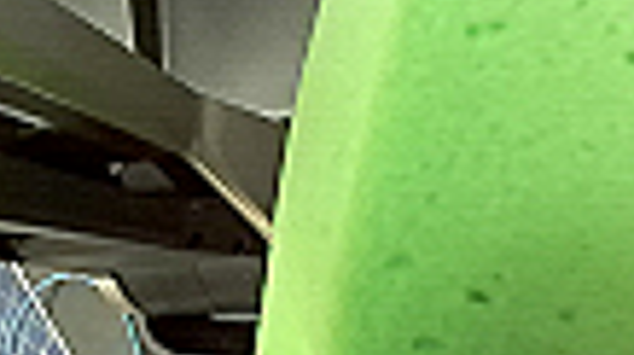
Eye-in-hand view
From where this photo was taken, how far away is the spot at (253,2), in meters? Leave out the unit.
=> 0.434
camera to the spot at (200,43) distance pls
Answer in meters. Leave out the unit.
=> 0.453
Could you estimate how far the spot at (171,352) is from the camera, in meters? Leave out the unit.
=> 0.399
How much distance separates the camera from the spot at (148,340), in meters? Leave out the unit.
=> 0.403
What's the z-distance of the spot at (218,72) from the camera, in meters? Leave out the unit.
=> 0.444
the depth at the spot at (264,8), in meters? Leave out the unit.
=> 0.429
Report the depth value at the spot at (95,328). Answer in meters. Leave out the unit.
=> 0.454
